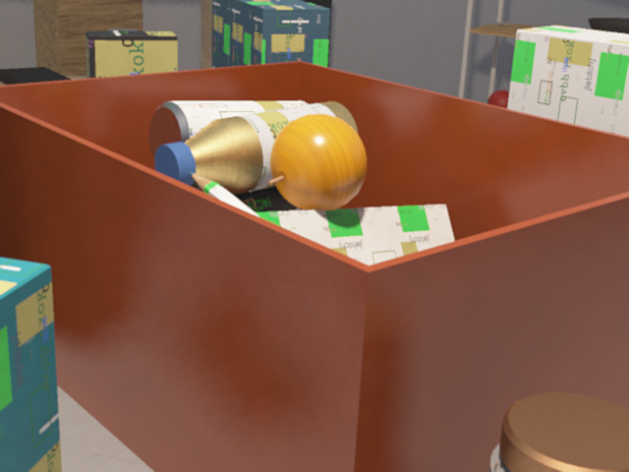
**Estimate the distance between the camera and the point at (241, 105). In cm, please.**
~69.1 centimeters

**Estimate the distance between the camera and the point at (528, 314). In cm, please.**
~41.4 centimeters

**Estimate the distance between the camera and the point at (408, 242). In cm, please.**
~61.3 centimeters

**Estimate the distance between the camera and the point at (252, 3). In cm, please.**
~81.7 centimeters

